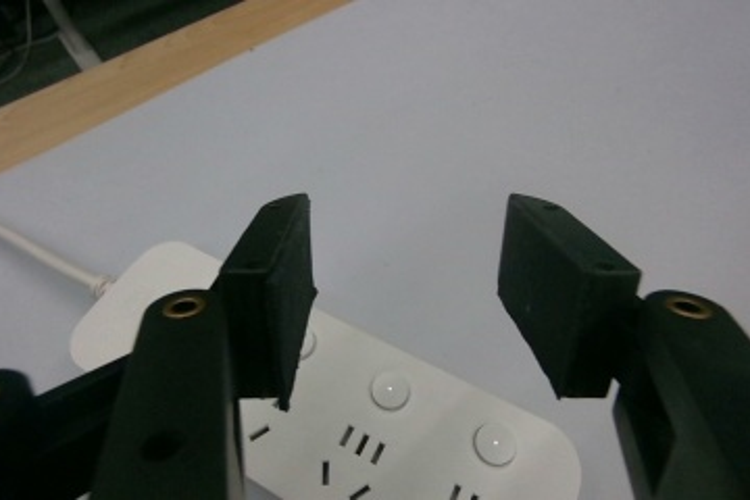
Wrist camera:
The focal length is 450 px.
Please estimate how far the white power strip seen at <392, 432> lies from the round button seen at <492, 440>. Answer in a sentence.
As the crow flies, the white power strip seen at <392, 432> to the round button seen at <492, 440> is 36 mm.
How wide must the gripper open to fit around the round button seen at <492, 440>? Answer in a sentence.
The round button seen at <492, 440> is approximately 14 mm in width.
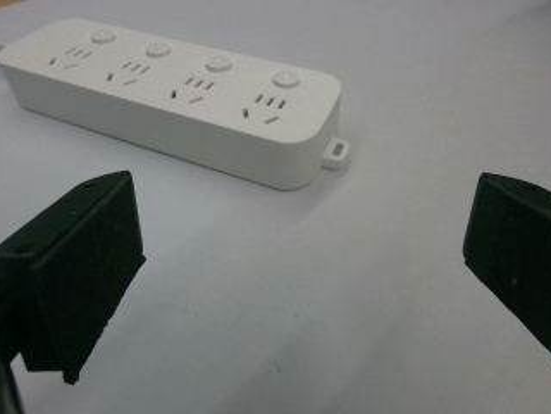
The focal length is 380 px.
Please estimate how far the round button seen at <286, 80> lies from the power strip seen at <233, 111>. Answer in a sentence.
As the crow flies, the round button seen at <286, 80> to the power strip seen at <233, 111> is 38 mm.
